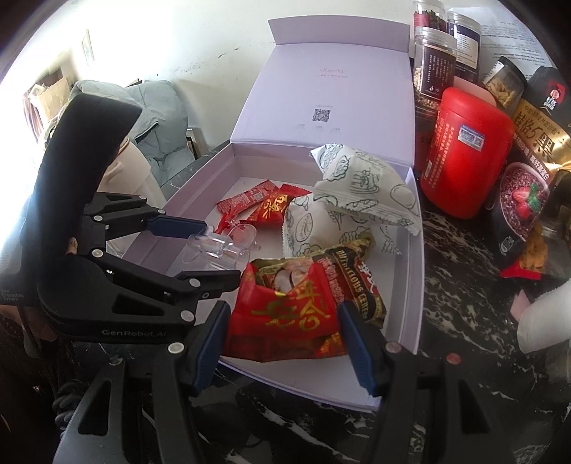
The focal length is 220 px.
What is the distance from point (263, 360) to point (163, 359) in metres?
0.051

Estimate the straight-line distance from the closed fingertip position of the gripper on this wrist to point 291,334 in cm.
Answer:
3.6

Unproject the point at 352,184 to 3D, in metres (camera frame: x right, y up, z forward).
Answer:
(0.046, 0.042, 0.139)

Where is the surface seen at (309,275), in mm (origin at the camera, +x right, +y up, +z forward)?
(13, -14, 111)

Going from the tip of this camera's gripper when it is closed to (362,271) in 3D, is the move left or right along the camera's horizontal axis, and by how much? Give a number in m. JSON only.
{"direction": "right", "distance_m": 0.050}

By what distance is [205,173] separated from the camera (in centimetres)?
23.1

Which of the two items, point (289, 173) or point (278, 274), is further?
point (289, 173)

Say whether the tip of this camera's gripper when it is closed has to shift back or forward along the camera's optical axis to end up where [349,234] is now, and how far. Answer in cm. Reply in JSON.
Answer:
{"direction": "forward", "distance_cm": 3.8}

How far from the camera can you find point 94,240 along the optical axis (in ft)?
0.305

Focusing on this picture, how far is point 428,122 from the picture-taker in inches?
8.08

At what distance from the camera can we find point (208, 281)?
5.31 inches

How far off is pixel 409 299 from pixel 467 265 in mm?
130

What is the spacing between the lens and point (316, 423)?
0.118m

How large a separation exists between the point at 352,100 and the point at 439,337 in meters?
0.269

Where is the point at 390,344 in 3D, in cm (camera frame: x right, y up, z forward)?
(4.1, -3.8, 7.2)

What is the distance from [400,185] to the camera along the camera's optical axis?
134 millimetres

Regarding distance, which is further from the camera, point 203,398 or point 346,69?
point 346,69

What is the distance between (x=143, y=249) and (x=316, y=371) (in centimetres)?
18.0

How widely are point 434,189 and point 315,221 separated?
0.180m

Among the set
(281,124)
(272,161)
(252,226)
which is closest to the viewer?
(252,226)

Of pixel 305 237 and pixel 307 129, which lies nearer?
pixel 305 237

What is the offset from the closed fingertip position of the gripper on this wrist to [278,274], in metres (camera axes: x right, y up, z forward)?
(-0.004, 0.020, 0.002)

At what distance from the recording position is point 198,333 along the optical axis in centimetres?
8.2

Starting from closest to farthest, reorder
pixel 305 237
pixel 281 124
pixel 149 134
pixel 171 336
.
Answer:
1. pixel 171 336
2. pixel 305 237
3. pixel 281 124
4. pixel 149 134

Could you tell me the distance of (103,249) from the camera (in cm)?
9.5

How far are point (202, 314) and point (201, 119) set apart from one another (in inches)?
31.37

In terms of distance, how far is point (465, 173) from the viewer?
173 millimetres
